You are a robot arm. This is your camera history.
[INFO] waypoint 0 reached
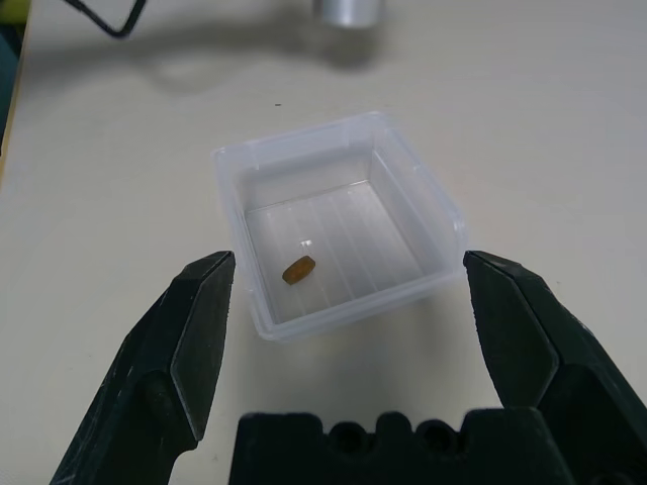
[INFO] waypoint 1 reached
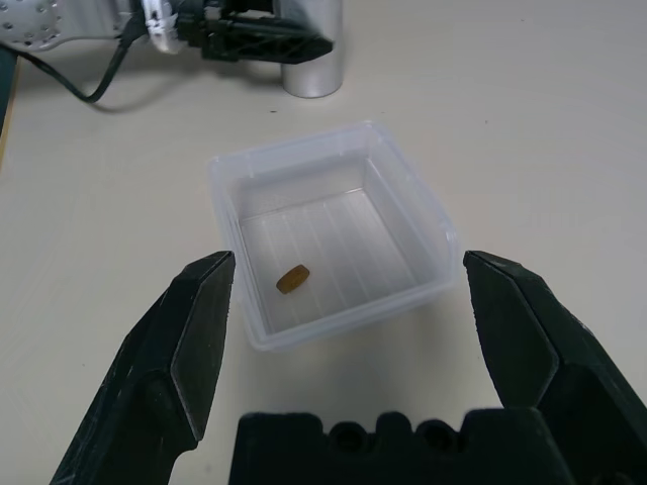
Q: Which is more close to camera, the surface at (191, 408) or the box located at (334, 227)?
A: surface at (191, 408)
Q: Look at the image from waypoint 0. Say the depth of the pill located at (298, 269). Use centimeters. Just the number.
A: 20.7
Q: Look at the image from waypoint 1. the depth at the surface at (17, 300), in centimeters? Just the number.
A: 21.1
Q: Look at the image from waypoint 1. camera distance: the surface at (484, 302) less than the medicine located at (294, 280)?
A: Yes.
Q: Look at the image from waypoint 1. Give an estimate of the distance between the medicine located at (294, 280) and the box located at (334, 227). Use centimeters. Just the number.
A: 4.8
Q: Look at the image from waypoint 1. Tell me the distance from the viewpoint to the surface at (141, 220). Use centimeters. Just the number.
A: 24.7
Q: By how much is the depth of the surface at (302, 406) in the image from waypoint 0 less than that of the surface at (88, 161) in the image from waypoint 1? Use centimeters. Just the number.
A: 10.9
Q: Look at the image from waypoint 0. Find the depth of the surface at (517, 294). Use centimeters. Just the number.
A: 9.4
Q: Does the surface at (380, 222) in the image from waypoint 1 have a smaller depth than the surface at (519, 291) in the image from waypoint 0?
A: No.
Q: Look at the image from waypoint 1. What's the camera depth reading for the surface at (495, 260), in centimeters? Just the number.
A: 10.8
